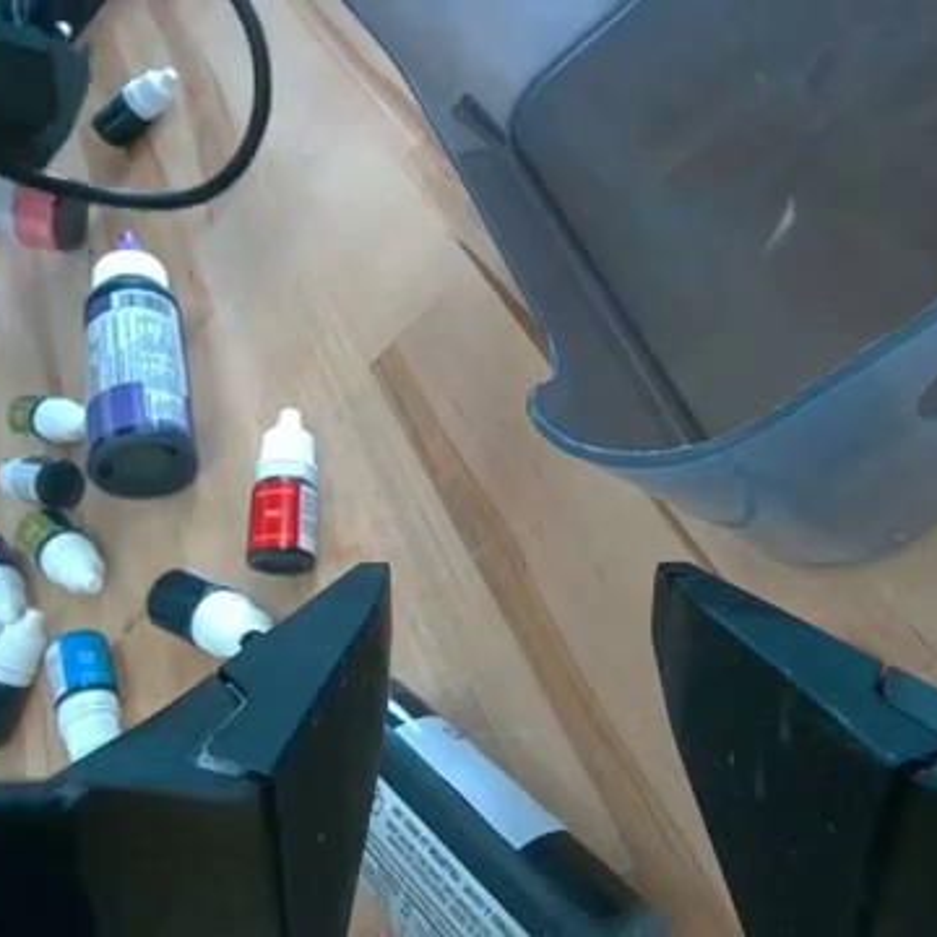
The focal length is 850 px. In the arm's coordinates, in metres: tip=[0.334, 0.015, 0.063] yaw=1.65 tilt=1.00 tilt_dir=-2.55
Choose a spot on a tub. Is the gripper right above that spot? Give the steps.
Tub: at (881, 235)
Spot straight below the gripper: (748, 698)
Gap right in the picture ≈ 0.042 m
Gap up in the picture ≈ 0.092 m
Picture right, in the arm's axes = (cos(yaw), sin(yaw)) = (cos(1.65), sin(1.65)) = (-0.079, 0.997)
Picture up, in the arm's axes = (-sin(yaw), cos(yaw)) = (-0.997, -0.079)
Move = gap right * picture right + gap up * picture up = 0.042 * (-0.079, 0.997) + 0.092 * (-0.997, -0.079) = (-0.095, 0.035) m
New position = tip + move = (0.334, 0.015) + (-0.095, 0.035) = (0.239, 0.050) m
Length of the move = sqrt((-0.095)^2 + 0.035^2) = 0.101 m
Lined up (within 0.02 m)? 0.101 >= 0.02, so no
